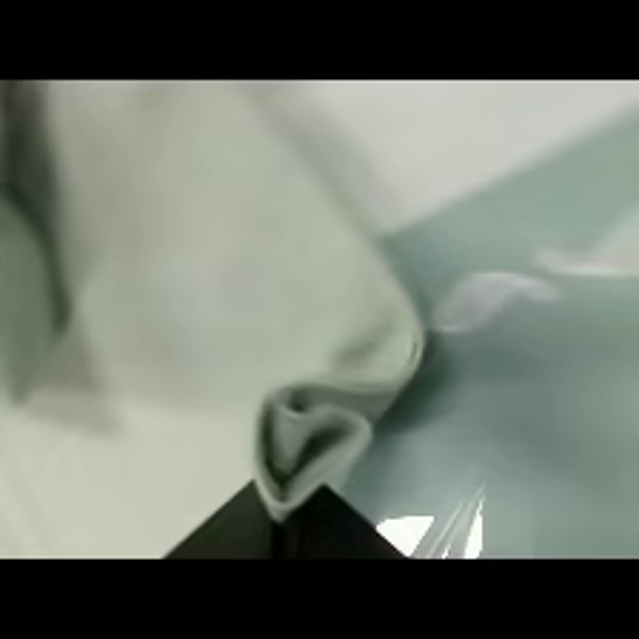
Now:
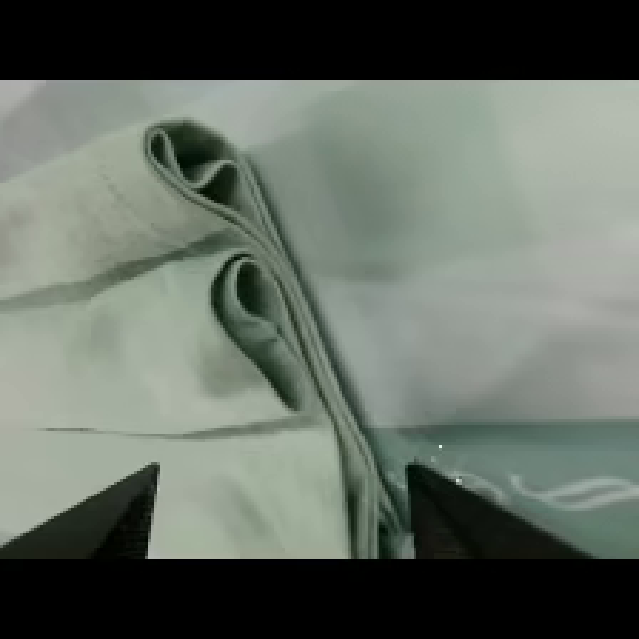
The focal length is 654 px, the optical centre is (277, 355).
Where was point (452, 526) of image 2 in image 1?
on the gripper
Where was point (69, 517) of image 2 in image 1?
on the gripper
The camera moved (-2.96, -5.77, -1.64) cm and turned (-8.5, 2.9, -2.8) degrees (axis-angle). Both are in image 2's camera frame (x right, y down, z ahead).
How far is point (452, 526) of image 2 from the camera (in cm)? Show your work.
In image 1: it moves with the camera, so can't triangulate
Estimated depth ≈ 16.0 cm
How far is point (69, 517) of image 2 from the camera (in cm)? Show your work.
In image 1: it moves with the camera, so can't triangulate
Estimated depth ≈ 15.1 cm
